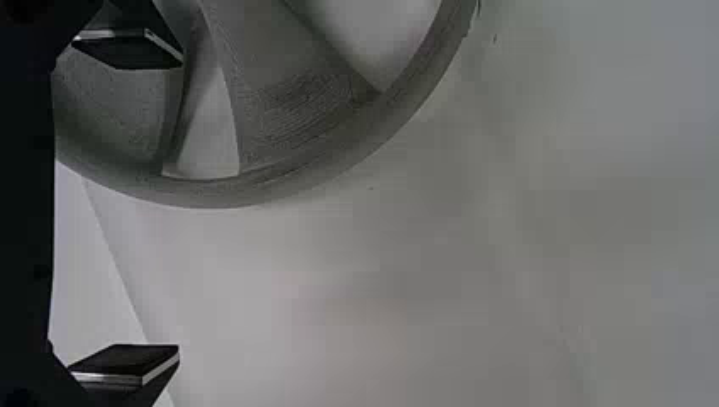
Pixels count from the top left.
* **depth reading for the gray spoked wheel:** 7.9 in
